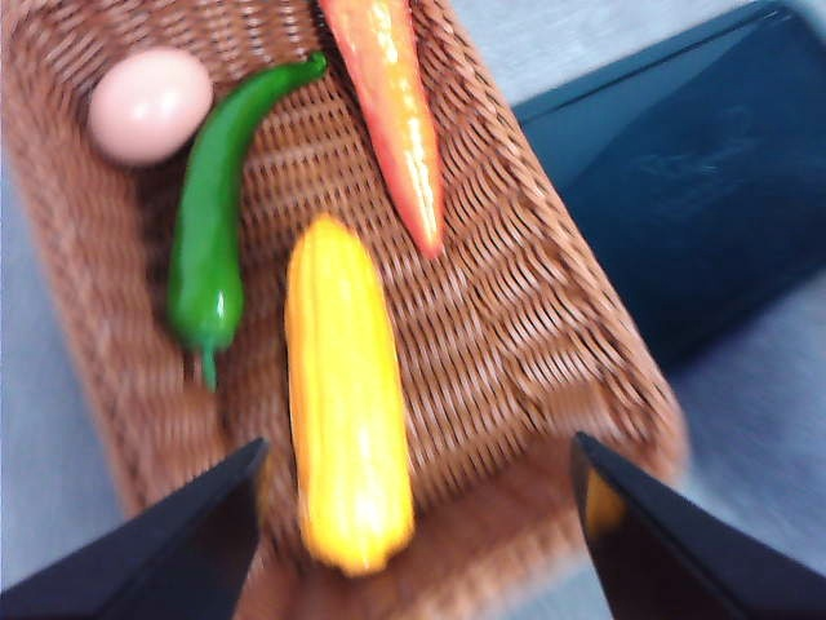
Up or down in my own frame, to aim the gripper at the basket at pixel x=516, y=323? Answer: down
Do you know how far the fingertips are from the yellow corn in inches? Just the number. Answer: 4.2
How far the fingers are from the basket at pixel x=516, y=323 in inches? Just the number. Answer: 6.2
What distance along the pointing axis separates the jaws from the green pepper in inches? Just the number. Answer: 5.7
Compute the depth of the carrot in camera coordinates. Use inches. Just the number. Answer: 10.6
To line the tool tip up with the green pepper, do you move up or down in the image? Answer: up
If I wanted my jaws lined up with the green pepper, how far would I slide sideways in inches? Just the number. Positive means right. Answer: -3.6
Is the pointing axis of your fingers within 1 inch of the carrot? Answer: No
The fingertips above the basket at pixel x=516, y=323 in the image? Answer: No
